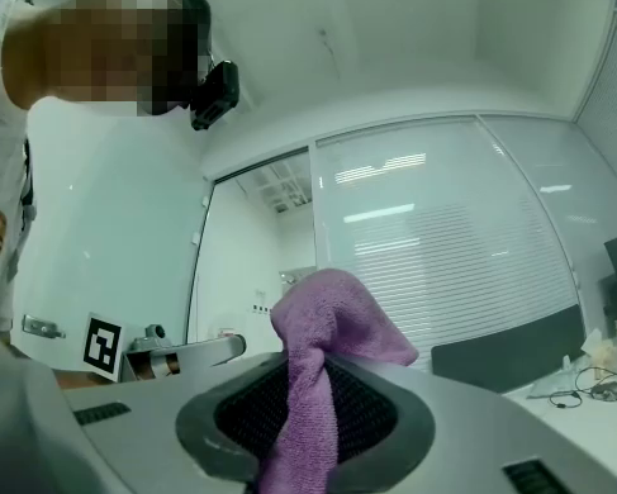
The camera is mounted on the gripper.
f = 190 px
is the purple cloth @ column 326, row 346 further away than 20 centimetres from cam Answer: nope
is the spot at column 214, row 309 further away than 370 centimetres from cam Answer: nope
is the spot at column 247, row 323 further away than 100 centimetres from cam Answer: yep
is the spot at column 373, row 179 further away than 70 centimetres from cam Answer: yep
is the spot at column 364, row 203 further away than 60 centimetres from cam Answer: yep
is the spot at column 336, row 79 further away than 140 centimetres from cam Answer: yep
